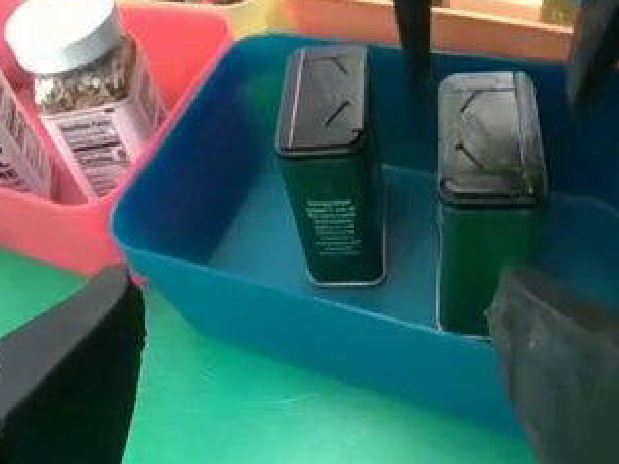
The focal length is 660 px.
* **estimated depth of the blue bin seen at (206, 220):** 30 centimetres.
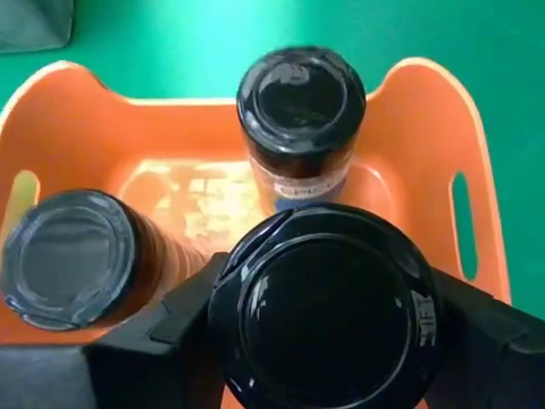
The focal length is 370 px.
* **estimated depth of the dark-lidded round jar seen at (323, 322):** 7 centimetres.
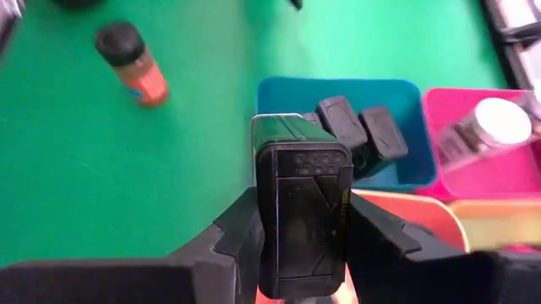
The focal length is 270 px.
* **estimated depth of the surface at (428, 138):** 29 centimetres.
